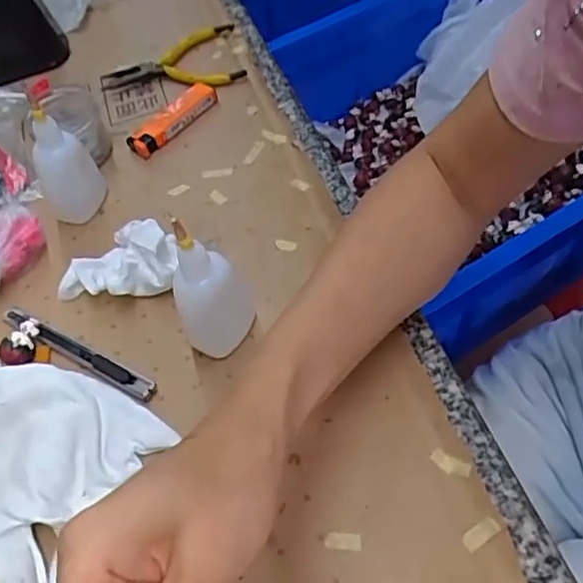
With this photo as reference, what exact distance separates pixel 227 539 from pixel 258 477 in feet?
0.08

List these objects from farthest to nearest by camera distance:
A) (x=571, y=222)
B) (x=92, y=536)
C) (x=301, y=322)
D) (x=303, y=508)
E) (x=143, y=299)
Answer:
(x=571, y=222) → (x=143, y=299) → (x=303, y=508) → (x=301, y=322) → (x=92, y=536)

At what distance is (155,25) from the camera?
0.70m

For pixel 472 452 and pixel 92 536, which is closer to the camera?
pixel 92 536

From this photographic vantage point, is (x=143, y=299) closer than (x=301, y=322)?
No

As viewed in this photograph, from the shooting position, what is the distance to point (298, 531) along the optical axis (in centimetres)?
31.5

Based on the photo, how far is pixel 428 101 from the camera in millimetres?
785

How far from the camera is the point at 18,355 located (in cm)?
37.7

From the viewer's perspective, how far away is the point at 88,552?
209 mm

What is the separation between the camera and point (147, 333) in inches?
15.55

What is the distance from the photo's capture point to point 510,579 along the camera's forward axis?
0.30 m

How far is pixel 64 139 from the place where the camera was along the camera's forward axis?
1.378ft

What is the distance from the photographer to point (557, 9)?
270 millimetres

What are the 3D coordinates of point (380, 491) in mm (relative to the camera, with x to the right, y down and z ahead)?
(44, 100, 325)

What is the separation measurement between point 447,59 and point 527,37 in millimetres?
505

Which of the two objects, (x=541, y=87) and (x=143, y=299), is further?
(x=143, y=299)

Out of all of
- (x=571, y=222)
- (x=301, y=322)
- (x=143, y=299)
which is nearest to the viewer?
(x=301, y=322)

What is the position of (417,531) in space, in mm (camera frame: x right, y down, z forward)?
(60, 114, 311)

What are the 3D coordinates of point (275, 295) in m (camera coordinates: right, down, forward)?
(-0.010, 0.003, 0.397)

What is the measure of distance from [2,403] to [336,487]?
0.626 feet

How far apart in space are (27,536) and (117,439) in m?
0.06

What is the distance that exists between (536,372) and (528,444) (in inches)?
2.19

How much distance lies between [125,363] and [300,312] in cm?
13.8
